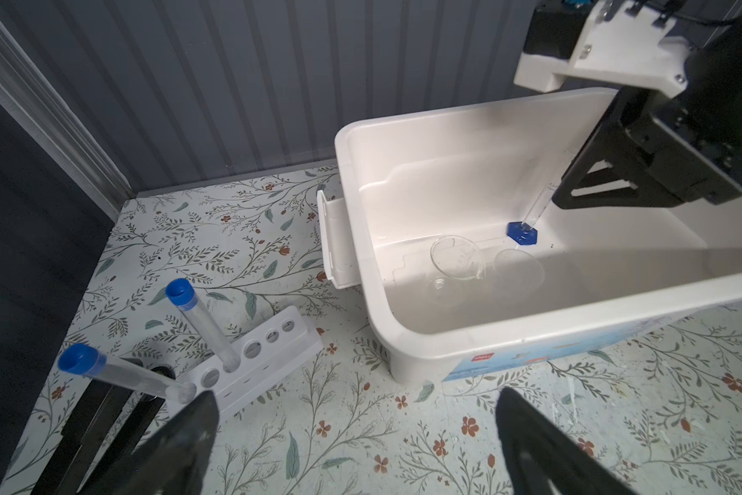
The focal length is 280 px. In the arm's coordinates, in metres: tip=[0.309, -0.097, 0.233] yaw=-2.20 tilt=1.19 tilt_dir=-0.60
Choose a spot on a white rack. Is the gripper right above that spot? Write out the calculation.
White rack: at (258, 354)
Going straight down, the gripper lands at: (368, 471)
Error right in the picture: about -0.105 m
Error up in the picture: about 0.085 m
Picture right, in the arm's axes = (cos(yaw), sin(yaw)) = (cos(-2.20), sin(-2.20)) = (-0.589, -0.808)
Picture up, in the arm's axes = (-sin(yaw), cos(yaw)) = (0.808, -0.589)
Move = error right * picture right + error up * picture up = -0.105 * (-0.589, -0.808) + 0.085 * (0.808, -0.589) = (0.131, 0.035) m
New position = tip + move = (0.309, -0.097) + (0.131, 0.035) = (0.440, -0.062) m
Distance to move = sqrt(0.131^2 + 0.035^2) = 0.136 m
Lined up (within 0.02 m)? 0.136 >= 0.02, so no
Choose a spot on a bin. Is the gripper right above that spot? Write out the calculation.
Bin: at (474, 337)
Going straight down, the gripper lands at: (368, 471)
Error right in the picture: about 0.065 m
Error up in the picture: about 0.041 m
Picture right, in the arm's axes = (cos(yaw), sin(yaw)) = (cos(-2.20), sin(-2.20)) = (-0.589, -0.808)
Picture up, in the arm's axes = (-sin(yaw), cos(yaw)) = (0.808, -0.589)
Move = error right * picture right + error up * picture up = 0.065 * (-0.589, -0.808) + 0.041 * (0.808, -0.589) = (-0.005, -0.077) m
New position = tip + move = (0.309, -0.097) + (-0.005, -0.077) = (0.304, -0.174) m
Distance to move = sqrt((-0.005)^2 + (-0.077)^2) = 0.077 m
Lined up (within 0.02 m)? 0.077 >= 0.02, so no
